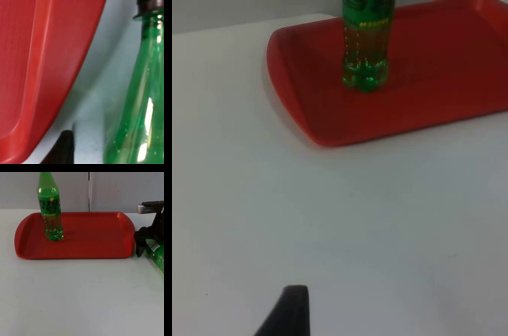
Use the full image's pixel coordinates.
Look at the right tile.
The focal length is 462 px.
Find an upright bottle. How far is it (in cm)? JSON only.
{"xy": [364, 45], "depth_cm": 56.5}
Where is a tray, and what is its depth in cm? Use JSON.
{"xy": [438, 99], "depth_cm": 60.4}
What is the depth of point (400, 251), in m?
0.461
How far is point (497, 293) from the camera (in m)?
0.430
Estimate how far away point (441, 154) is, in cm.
54.6
